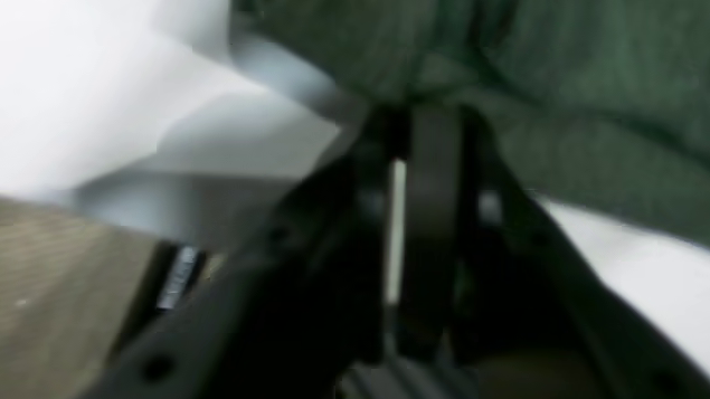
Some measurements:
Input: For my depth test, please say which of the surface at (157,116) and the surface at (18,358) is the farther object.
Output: the surface at (18,358)
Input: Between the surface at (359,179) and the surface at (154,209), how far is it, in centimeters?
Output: ~4.7 cm
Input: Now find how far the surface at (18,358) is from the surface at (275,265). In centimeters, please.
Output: ~87.7 cm
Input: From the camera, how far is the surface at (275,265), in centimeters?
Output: ~8.0 cm
